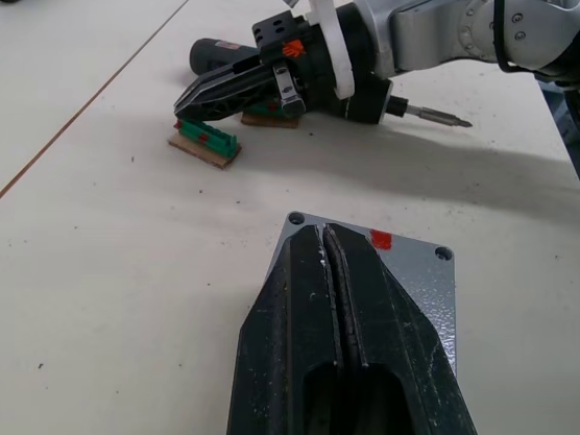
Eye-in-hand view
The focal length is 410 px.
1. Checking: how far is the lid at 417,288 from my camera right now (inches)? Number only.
6.5
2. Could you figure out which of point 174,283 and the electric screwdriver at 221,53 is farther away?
electric screwdriver at 221,53
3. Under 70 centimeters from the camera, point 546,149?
Yes
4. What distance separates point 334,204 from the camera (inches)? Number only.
10.7
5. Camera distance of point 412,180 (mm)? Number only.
297
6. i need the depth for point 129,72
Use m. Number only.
0.350
